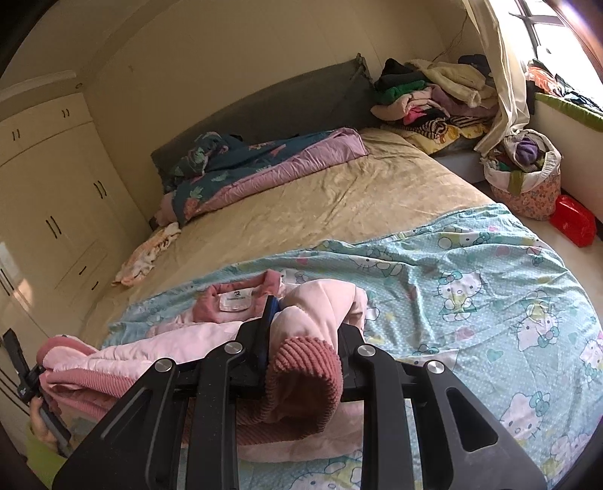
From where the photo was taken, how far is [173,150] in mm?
1831

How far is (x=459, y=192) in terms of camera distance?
55.7cm

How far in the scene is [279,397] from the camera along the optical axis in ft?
0.226

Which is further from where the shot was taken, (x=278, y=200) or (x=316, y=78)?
(x=316, y=78)

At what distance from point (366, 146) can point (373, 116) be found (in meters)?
0.675

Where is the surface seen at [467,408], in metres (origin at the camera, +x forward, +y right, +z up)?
(0.043, 0.051, -0.049)

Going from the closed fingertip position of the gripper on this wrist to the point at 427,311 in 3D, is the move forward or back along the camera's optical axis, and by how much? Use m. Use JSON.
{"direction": "forward", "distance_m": 0.212}

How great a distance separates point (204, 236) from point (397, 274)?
88.6 cm

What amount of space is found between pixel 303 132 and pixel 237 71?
91.8 centimetres

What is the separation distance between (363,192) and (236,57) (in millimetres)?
1883

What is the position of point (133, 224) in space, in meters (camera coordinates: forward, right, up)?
(2.304, -2.053, 0.281)

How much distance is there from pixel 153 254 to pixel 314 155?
1033 millimetres

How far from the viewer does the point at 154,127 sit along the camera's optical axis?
185.4cm

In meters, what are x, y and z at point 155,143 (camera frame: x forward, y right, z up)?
(1.952, -1.561, 1.118)

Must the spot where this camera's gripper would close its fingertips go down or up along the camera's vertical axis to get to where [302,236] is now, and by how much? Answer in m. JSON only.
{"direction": "up", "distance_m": 0.070}

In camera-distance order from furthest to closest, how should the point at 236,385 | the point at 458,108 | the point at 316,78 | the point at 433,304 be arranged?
the point at 316,78
the point at 458,108
the point at 433,304
the point at 236,385

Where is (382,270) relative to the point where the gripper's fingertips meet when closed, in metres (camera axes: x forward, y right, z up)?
(0.322, 0.168, -0.009)

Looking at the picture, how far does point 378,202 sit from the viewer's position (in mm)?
691

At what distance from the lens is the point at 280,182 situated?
116.9 centimetres

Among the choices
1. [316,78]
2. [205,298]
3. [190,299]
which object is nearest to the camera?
[205,298]

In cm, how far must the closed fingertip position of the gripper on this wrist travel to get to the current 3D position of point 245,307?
40.1

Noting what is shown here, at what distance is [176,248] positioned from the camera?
1087 mm

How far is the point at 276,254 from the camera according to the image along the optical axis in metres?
0.630

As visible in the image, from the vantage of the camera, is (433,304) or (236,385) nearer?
(236,385)

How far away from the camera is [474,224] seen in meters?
0.429

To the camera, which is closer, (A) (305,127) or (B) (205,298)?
(B) (205,298)

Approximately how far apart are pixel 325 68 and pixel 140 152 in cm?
212.0
